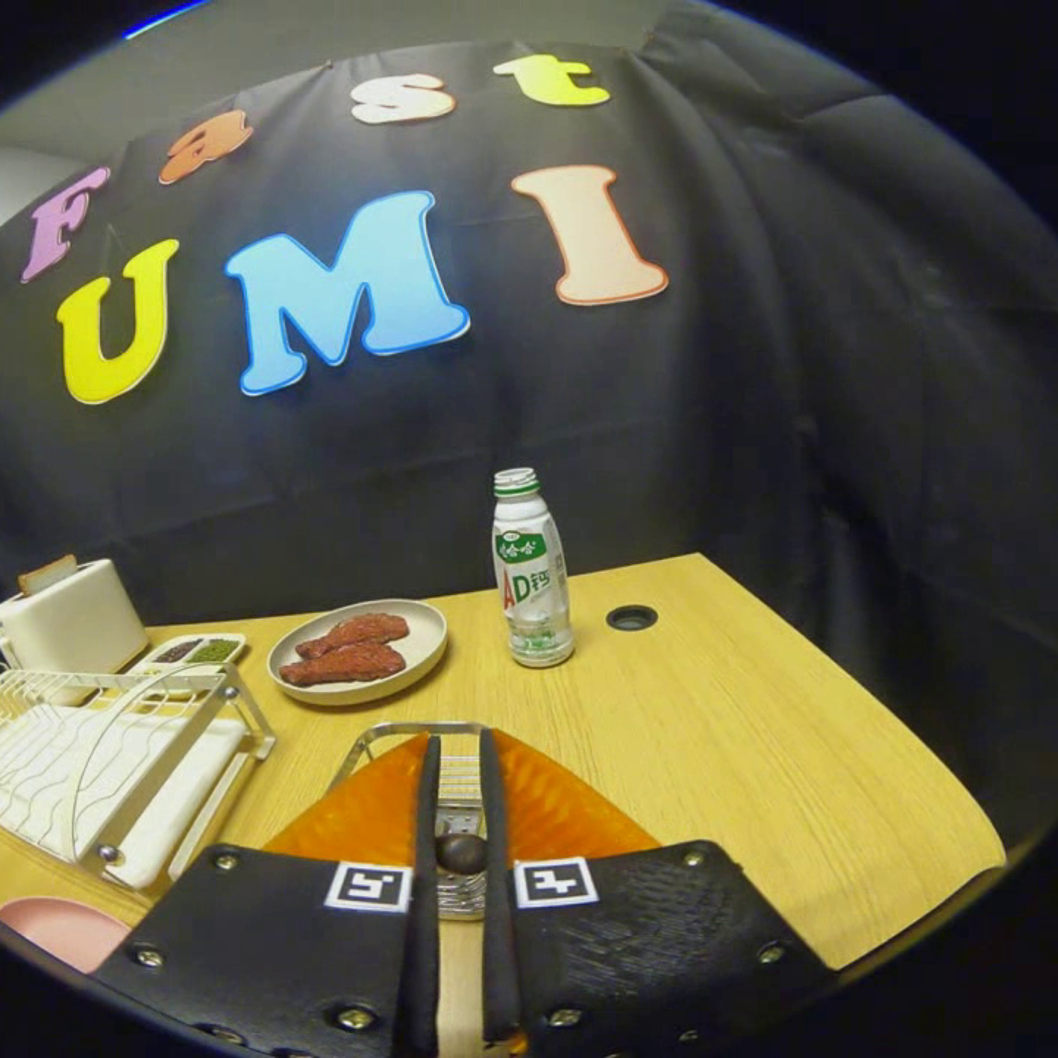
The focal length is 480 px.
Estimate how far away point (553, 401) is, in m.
0.598
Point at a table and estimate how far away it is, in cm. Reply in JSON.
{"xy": [775, 766], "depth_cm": 23.2}
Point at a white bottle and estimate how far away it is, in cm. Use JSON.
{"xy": [531, 572], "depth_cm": 39.8}
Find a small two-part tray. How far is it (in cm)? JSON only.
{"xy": [196, 647], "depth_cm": 57.9}
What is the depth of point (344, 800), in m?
0.098
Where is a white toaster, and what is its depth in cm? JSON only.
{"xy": [66, 620], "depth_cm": 45.5}
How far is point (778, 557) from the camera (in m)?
0.645
